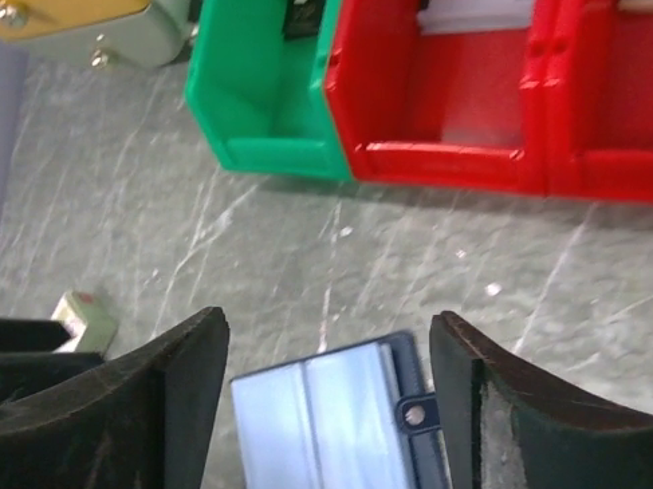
Is the green bin at 255,97 leftward or rightward of the gripper? Answer in a sentence.
Answer:
Pretty sure it's left.
Is the red plastic bin at 432,110 positioned less than 60 cm from the arm's fingertips?
Answer:
yes
Need the left-right offset of the card holder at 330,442 wrt the fingertips. Report lengths in centimeters. Tell me briefly.
Answer:
For the card holder: 0.9 cm left.
how far in front of the tool tip is the green bin at 255,97, along the approach
Report lengths in centimeters. Tell me briefly.
Answer:
About 26.5 cm.
Forward distance along the gripper's axis, fingertips to the card holder? Report lengths in centimeters. Tell me briefly.
Answer:
The card holder: 4.6 cm.
